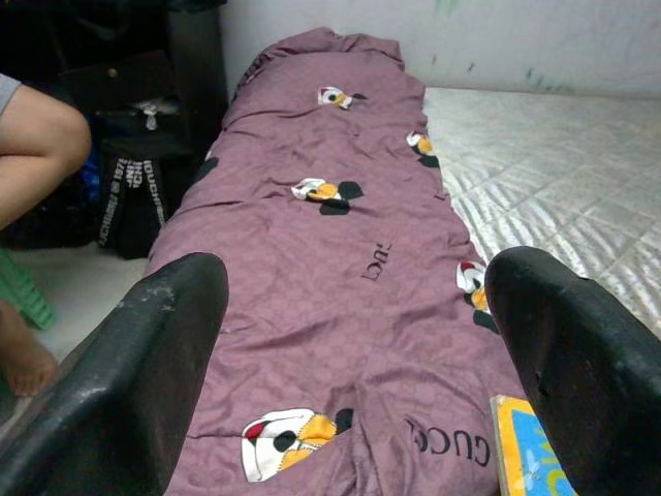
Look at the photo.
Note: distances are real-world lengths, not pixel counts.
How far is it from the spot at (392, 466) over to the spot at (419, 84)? Estimated: 108.1 centimeters.
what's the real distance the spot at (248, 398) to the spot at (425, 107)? Best guess: 100.6 centimeters.
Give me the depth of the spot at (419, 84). Estimated at 118.3 centimeters.
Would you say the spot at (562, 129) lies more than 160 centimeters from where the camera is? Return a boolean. False
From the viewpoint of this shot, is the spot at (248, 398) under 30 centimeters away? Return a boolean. False
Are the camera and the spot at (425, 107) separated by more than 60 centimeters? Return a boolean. True
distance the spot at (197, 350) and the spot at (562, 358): Best guess: 6.6 centimeters.
